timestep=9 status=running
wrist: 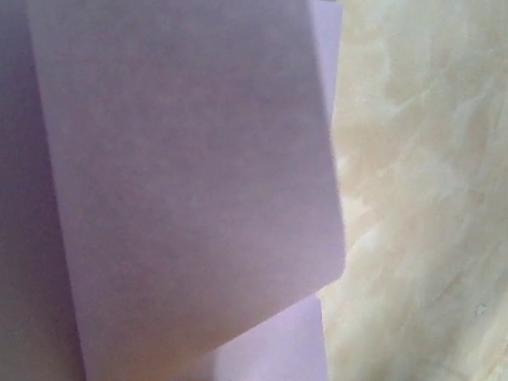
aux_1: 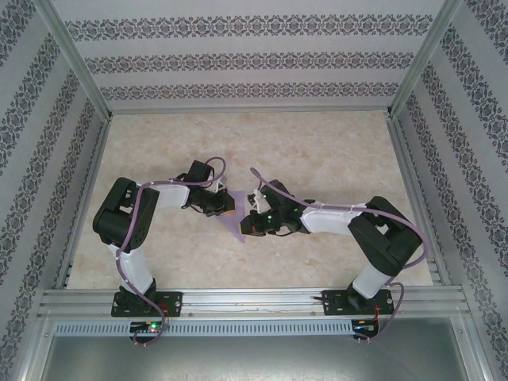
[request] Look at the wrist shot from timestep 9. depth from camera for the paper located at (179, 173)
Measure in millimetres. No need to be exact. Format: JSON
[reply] {"estimate_mm": 74}
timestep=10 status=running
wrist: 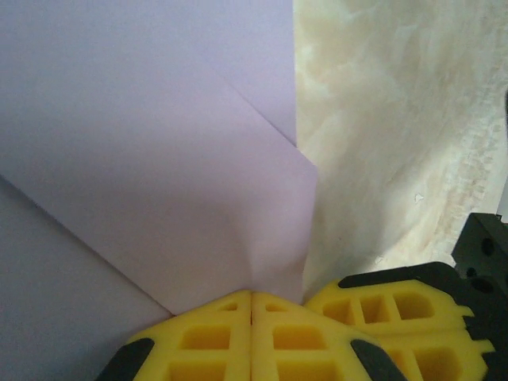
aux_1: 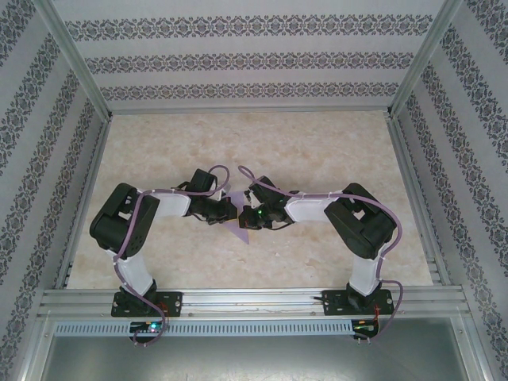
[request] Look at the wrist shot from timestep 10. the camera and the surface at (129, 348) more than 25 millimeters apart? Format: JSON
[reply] {"estimate": true}
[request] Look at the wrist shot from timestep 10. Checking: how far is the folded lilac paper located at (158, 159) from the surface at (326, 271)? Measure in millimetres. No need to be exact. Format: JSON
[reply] {"estimate_mm": 91}
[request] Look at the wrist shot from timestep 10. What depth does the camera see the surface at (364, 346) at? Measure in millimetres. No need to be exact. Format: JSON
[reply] {"estimate_mm": 62}
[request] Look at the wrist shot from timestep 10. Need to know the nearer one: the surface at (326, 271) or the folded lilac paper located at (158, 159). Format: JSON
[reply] {"estimate": "folded lilac paper located at (158, 159)"}
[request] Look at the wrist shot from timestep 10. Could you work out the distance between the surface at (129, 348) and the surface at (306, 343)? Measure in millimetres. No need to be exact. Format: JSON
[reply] {"estimate_mm": 39}
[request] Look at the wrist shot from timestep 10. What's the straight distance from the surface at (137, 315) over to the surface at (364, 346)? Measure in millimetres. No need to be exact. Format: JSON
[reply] {"estimate_mm": 48}
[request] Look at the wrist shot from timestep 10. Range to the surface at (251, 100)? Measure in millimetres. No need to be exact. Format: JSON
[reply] {"estimate_mm": 75}
